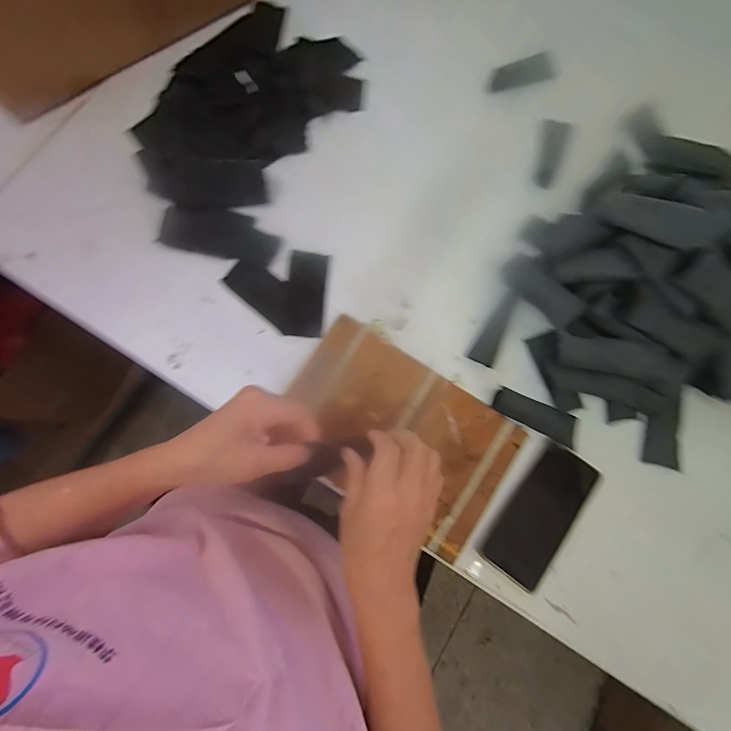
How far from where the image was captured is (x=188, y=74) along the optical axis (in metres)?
0.465

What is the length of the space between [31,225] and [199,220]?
0.237 m

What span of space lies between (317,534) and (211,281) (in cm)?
34.0

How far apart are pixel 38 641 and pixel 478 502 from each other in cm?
38.1

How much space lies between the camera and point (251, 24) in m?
0.552

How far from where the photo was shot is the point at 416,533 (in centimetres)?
26.7

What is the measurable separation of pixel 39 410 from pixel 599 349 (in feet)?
3.966

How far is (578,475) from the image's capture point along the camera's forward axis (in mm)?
496

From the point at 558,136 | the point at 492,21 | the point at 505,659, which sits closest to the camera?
the point at 558,136

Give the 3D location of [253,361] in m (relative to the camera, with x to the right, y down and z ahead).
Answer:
(-0.143, -0.005, 0.453)

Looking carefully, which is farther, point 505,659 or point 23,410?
point 505,659

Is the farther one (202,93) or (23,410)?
(23,410)

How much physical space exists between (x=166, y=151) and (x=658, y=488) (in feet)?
2.440

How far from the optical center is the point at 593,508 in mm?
416

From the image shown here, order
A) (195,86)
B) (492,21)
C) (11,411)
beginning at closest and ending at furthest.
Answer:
(195,86) < (492,21) < (11,411)

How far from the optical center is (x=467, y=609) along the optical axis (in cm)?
110.1

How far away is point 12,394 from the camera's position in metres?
0.835

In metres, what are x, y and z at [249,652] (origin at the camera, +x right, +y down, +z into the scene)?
(-0.074, 0.184, 0.227)

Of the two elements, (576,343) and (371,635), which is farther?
(576,343)

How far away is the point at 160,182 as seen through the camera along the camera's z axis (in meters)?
0.473

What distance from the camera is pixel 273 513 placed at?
0.389 m

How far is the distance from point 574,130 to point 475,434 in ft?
1.521

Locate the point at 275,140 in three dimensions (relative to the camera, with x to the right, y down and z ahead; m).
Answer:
(-0.125, -0.313, 0.494)
